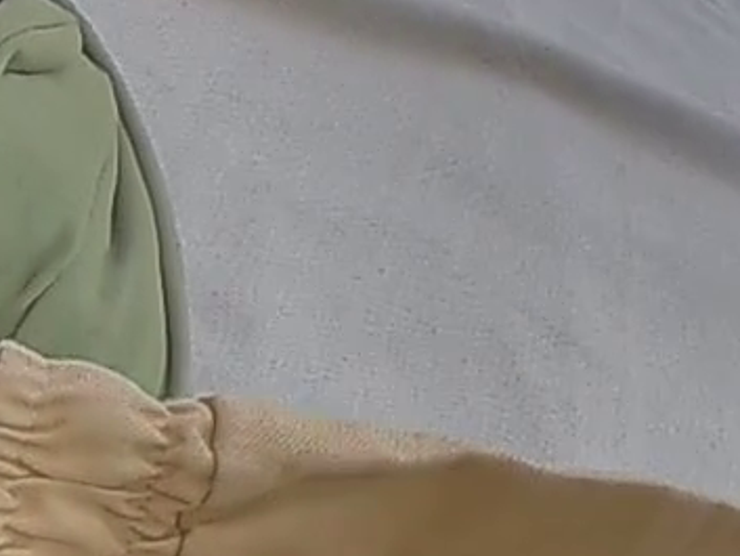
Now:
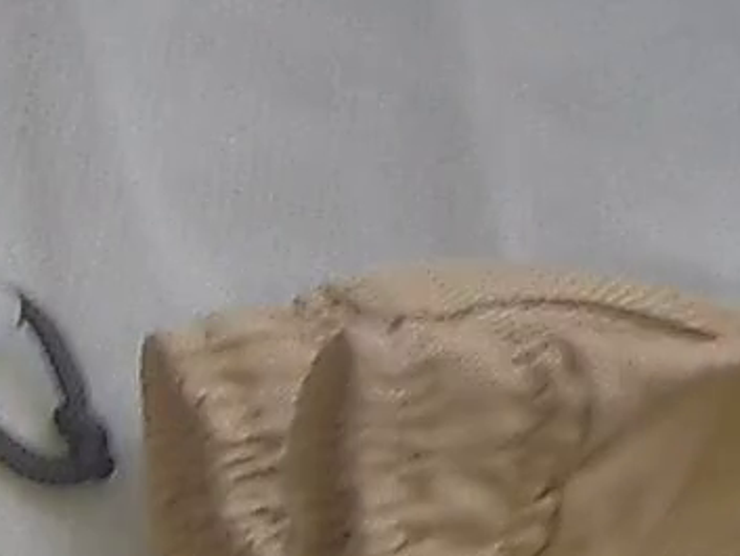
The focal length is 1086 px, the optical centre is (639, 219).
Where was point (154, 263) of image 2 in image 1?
out of view
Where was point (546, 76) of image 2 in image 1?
out of view
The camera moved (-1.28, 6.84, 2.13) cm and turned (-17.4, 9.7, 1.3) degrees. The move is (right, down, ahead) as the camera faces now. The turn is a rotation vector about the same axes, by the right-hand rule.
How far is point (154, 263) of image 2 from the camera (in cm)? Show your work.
Match in image 1: out of view, so can't triangulate
Depth by eye: about 17.4 cm
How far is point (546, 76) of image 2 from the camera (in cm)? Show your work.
Match in image 1: out of view, so can't triangulate
Depth by eye: about 29.0 cm
